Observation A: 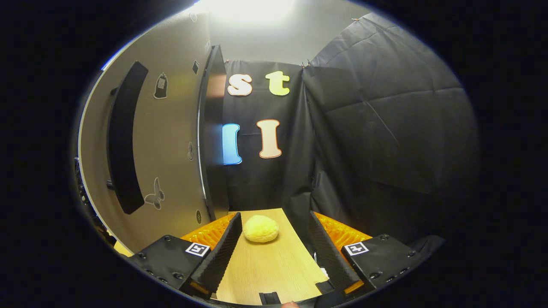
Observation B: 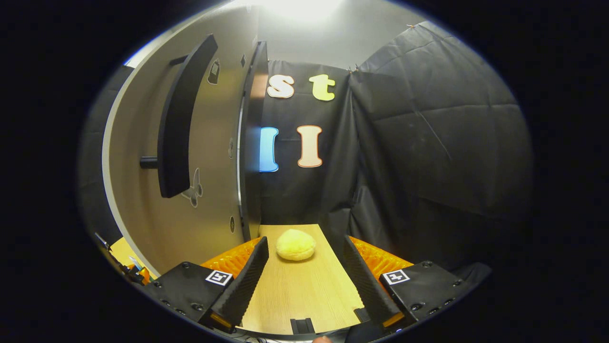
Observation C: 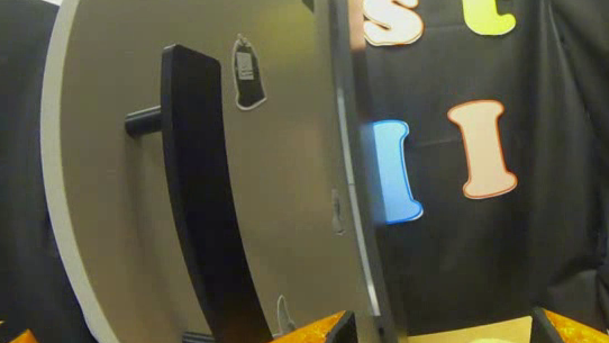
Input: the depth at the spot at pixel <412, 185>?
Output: Approximately 88.2 centimeters.
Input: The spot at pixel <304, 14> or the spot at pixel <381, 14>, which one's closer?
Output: The spot at pixel <304, 14>.
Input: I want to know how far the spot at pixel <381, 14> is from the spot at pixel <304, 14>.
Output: Approximately 65.8 centimeters.
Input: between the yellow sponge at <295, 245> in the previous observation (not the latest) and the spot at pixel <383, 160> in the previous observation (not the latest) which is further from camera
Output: The spot at pixel <383, 160> in the previous observation (not the latest).
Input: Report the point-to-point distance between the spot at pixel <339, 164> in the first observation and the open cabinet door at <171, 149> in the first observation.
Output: Approximately 73.1 centimeters.
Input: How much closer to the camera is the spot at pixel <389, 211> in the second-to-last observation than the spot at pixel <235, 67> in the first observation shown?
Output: 15.0 centimeters.
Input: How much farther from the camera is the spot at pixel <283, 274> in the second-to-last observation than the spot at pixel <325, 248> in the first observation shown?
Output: 38.2 centimeters.
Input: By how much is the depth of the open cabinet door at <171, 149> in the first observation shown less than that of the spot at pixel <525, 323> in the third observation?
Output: 50.9 centimeters.
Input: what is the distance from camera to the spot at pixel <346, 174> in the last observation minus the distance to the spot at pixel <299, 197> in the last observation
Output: Approximately 10.8 centimeters.
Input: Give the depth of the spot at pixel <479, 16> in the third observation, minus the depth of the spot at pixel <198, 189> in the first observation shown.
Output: 52.2 centimeters.
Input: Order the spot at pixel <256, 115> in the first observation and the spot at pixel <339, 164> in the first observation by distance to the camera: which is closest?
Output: The spot at pixel <339, 164> in the first observation.
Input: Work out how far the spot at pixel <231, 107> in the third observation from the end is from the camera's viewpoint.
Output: Approximately 81.6 centimeters.
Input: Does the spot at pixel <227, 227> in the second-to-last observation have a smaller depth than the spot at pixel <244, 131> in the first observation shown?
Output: Yes.
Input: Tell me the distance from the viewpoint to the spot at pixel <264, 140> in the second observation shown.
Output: Approximately 80.5 centimeters.
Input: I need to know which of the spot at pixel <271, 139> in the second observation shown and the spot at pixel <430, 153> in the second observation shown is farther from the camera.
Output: The spot at pixel <271, 139> in the second observation shown.
